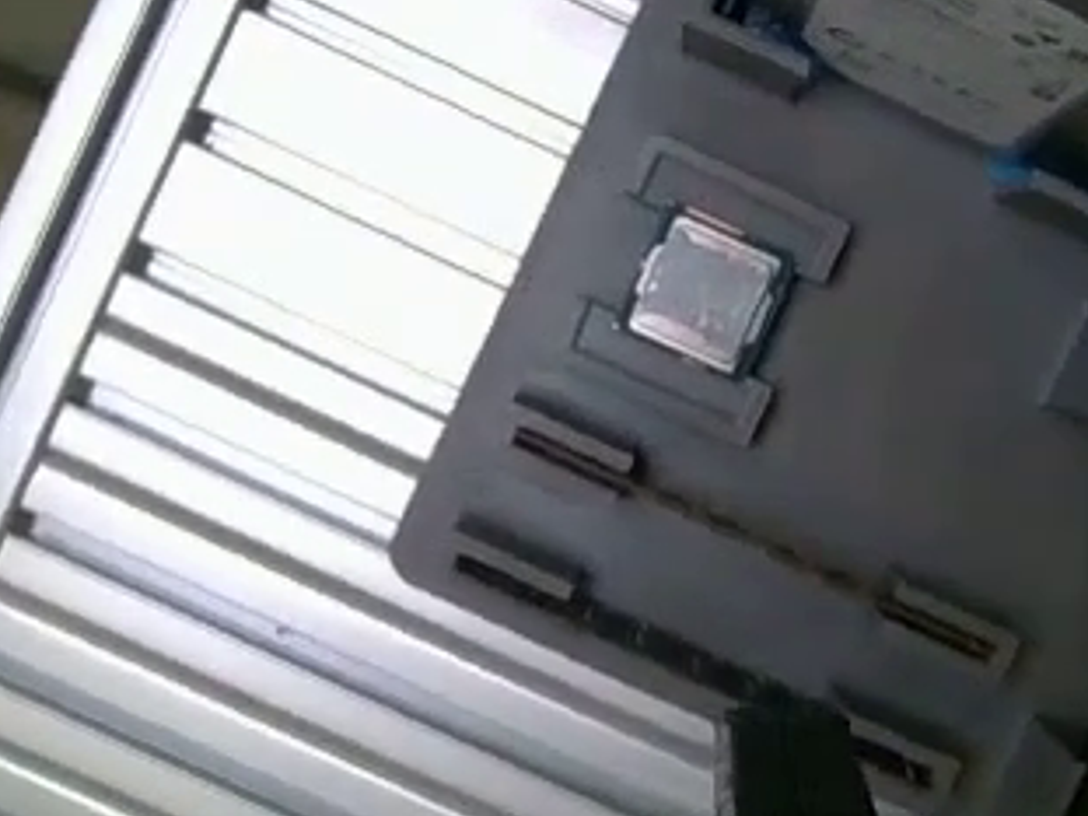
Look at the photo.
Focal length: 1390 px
What is the distance between the camera and the processor chip seen at <708, 288>? I need it in centimeters. -> 35.8 cm
With the gripper opened to 2 cm, will the processor chip seen at <708, 288> fit between the fingers? Yes or no? -> No
